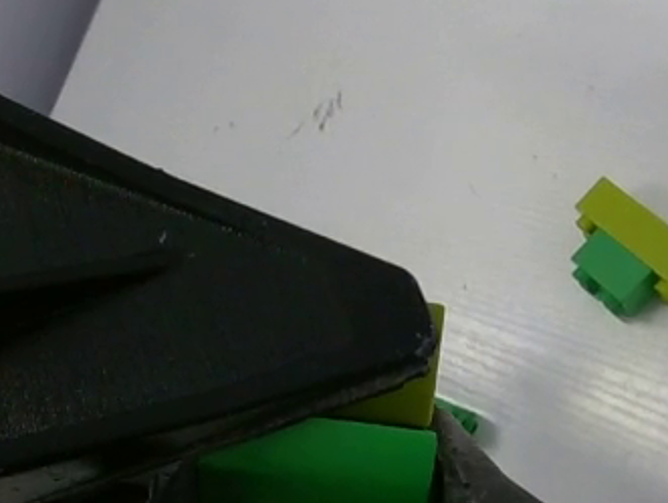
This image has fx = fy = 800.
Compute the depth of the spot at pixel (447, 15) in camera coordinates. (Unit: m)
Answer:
0.47 m
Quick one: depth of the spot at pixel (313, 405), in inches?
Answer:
4 in
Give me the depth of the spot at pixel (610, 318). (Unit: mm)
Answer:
373 mm
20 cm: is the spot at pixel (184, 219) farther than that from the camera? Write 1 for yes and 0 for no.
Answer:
0
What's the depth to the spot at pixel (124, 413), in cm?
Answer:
10 cm
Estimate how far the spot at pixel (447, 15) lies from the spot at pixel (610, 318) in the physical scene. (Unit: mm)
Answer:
206 mm
